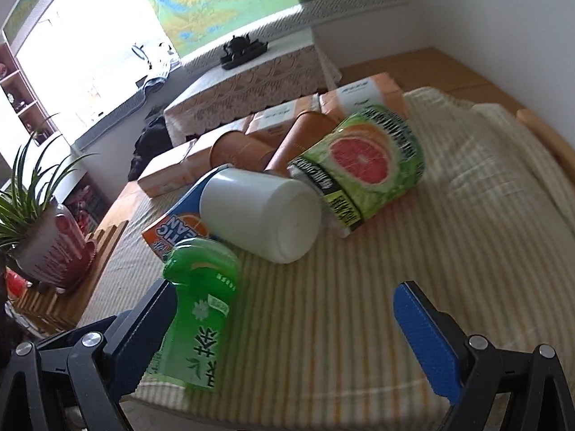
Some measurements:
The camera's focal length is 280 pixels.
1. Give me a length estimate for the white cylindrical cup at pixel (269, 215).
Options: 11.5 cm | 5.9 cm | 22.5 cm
11.5 cm
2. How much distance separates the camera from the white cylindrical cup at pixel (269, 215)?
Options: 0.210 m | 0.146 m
0.210 m
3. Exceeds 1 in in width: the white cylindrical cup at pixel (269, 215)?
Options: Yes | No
Yes
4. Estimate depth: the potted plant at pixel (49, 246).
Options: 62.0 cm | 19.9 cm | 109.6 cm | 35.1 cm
35.1 cm
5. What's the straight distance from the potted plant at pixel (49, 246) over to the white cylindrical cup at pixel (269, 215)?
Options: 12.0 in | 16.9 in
16.9 in
